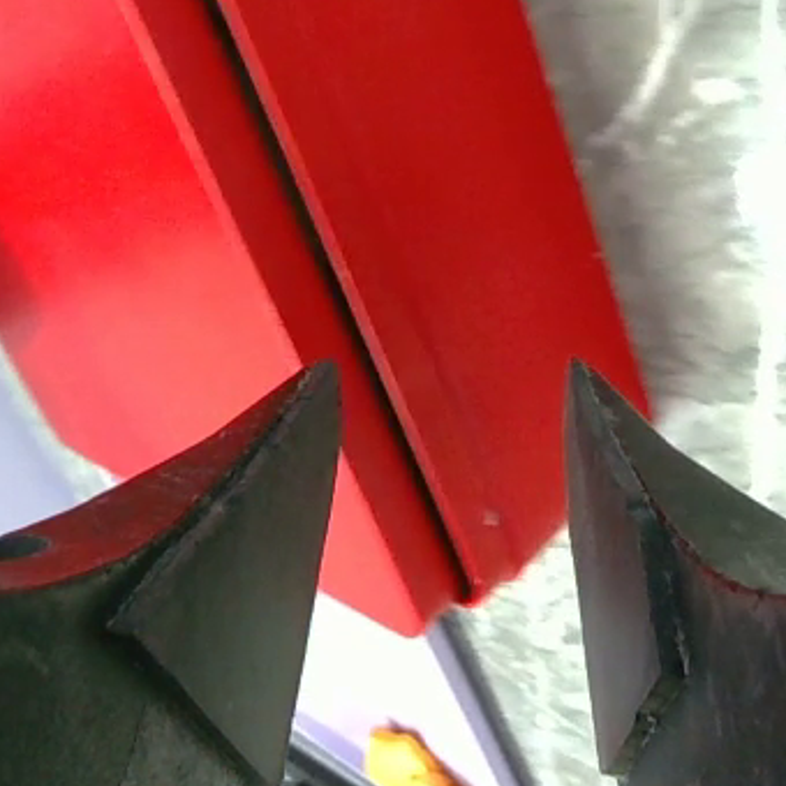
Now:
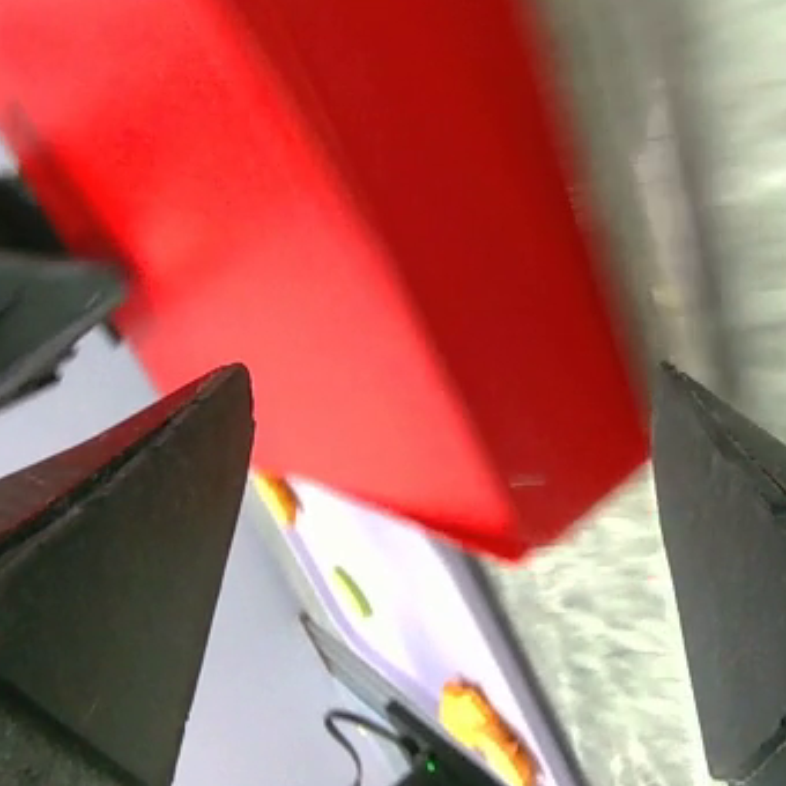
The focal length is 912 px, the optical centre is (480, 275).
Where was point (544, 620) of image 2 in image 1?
[529, 657]
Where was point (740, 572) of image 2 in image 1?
on the gripper
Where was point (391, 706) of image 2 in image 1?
[284, 749]
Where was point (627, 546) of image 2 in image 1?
hidden
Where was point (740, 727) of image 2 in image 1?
on the gripper
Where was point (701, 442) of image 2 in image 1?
on the gripper
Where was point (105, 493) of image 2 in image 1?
on the gripper
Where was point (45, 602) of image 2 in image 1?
on the gripper
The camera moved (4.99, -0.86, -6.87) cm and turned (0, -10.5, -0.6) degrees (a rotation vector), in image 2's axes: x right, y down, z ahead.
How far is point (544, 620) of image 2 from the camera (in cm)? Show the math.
In image 1: (529, 657)
Lens distortion: small
Without the rotation = (529, 657) rotated by (0, 10.5, 0.6) degrees = (696, 669)
Shift in x = 696 − 544 = 152 px
Pixels from centre = 696 − 480 = 216 px
Depth = (focal length × move right − pixels from centre × move ahead) / shift = (912 × 4.99 − 216 × (-6.87)) / 152 = (4550.88 − (-1483.92)) / 152 = 6034.8 / 152 = 39.7 cm
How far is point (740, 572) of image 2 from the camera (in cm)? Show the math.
In image 1: it moves with the camera, so can't triangulate
Estimated depth ≈ 9.4 cm
